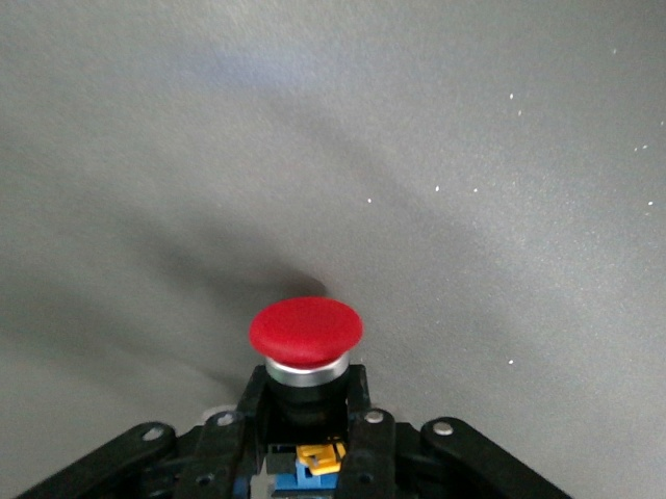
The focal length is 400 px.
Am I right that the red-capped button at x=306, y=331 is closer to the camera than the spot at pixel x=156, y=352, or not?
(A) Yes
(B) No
A

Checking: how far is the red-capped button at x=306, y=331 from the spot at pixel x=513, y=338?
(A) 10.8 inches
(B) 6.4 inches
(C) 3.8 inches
C

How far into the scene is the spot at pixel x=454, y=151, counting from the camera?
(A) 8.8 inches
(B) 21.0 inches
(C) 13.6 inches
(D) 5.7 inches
D

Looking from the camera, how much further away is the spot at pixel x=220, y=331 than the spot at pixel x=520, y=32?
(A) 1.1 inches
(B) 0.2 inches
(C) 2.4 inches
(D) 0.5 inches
A

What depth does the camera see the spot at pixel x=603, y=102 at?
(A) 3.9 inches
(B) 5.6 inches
B

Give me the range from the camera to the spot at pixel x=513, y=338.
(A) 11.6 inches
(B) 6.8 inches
B

